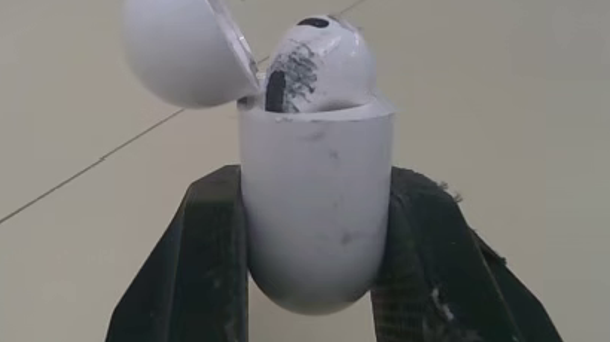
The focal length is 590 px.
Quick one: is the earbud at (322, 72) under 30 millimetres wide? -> Yes
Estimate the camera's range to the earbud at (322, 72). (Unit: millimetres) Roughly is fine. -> 72
